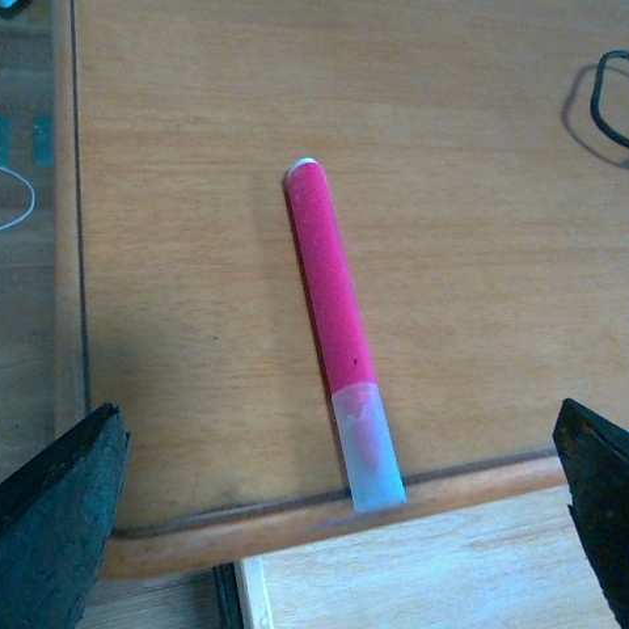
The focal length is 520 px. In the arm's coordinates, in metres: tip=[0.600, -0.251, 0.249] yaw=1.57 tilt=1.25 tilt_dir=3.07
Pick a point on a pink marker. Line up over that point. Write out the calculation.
Pink marker: at (329, 302)
Spot straight below the gripper: (267, 528)
Offset right in the image ≈ 0.014 m
Offset up in the image ≈ 0.067 m
Image right, in the arm's axes = (cos(yaw), sin(yaw)) = (cos(1.57), sin(1.57)) = (0.001, 1.000)
Image up, in the arm's axes = (-sin(yaw), cos(yaw)) = (-1.000, 0.001)
Move = offset right × image right + offset up × image up = 0.014 × (0.001, 1.000) + 0.067 × (-1.000, 0.001) = (-0.067, 0.014) m
Goal = tip + move = (0.600, -0.251) + (-0.067, 0.014) = (0.533, -0.237) m
Length of the move = √((-0.067)² + 0.014²) = 0.068 m
Lined up before moving (within 0.02 m)? 0.068 ≥ 0.02, so no
